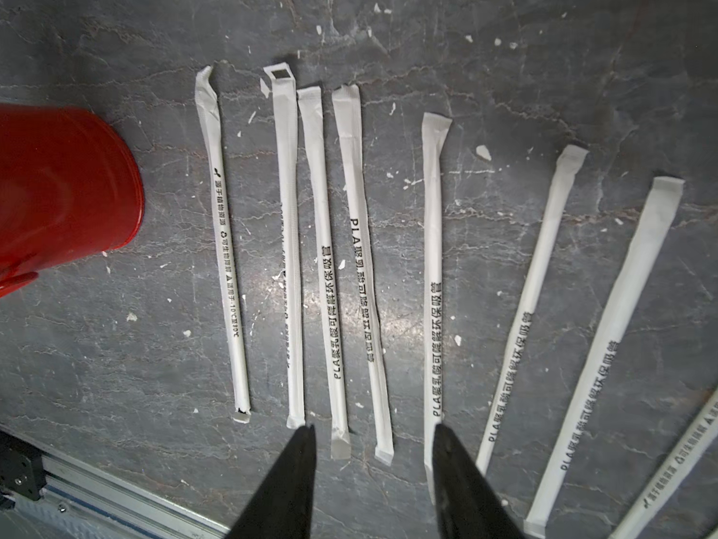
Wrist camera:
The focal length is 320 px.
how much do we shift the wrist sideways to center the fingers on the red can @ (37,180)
Estimate: 178 millimeters to the left.
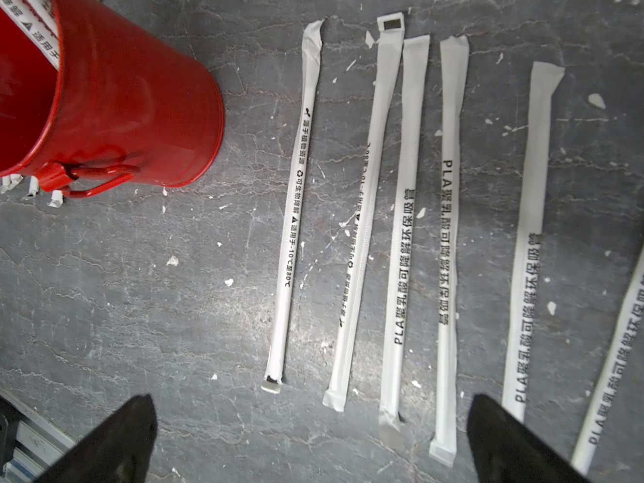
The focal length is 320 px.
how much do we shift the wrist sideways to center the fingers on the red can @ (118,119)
Estimate: 97 millimeters to the left.
